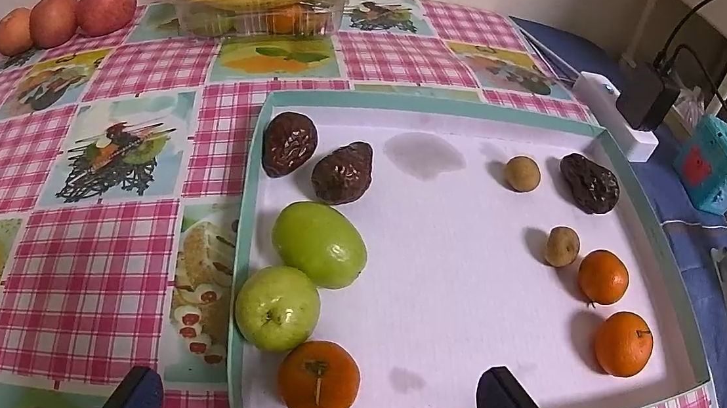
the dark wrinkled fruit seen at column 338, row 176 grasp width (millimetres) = 36
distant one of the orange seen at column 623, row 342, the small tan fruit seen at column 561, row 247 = small tan fruit
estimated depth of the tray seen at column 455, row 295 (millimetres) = 210
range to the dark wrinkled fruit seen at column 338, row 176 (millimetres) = 218
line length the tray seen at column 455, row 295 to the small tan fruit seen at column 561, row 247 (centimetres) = 7.5
